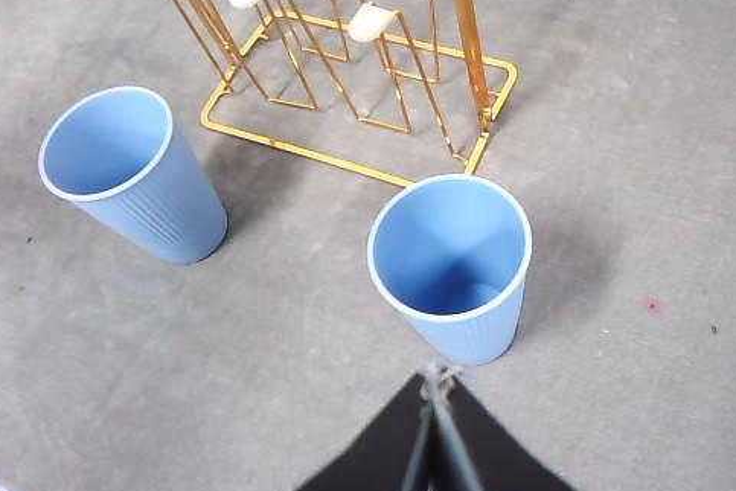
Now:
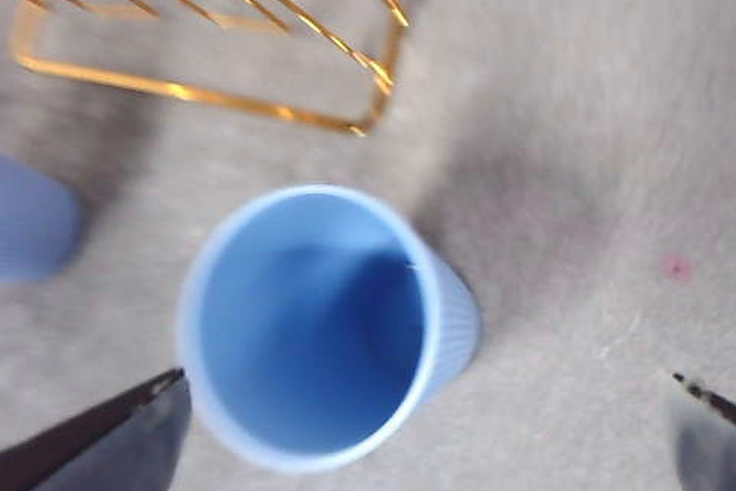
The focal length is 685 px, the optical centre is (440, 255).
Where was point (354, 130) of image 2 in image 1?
hidden
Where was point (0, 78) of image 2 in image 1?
[184, 130]
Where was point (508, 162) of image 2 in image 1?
[547, 229]
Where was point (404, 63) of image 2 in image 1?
[484, 163]
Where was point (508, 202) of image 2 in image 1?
[544, 252]
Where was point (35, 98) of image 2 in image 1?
[210, 146]
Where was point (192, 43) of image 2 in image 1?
[337, 130]
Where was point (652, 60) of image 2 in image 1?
[645, 183]
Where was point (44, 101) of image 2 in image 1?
[215, 150]
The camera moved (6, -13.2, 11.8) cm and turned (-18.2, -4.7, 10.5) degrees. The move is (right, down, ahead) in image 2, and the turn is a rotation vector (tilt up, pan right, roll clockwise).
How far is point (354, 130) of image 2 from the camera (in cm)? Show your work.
Match in image 1: hidden, so can't triangulate
Estimated depth ~ 32.3 cm
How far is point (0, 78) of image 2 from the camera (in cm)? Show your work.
Match in image 1: (184, 130)
Lens distortion: small
With the camera's turn undone = (184, 130) rotated by (18.2, 4.7, -10.5) degrees = (183, -58)
Parallax in x = 183 - 0 = 183 px
Pixels from centre = 183 - 440 = -257 px
Depth = (focal length * move right - pixels from centre * move ahead) / parallax = (685 * 6 - (-257) * 11.8) / 183 = (4110 - (-3032.6)) / 183 = 7142.6 / 183 = 39.0 cm
